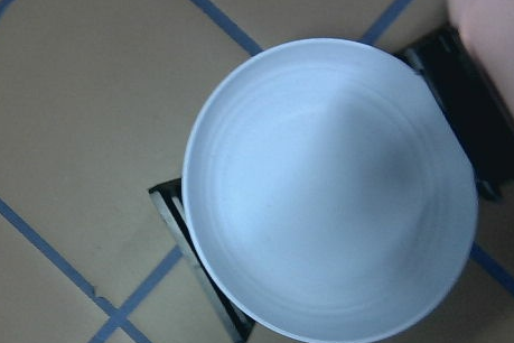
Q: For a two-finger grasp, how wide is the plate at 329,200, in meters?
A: 0.184 m
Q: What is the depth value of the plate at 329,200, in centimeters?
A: 38.1 cm
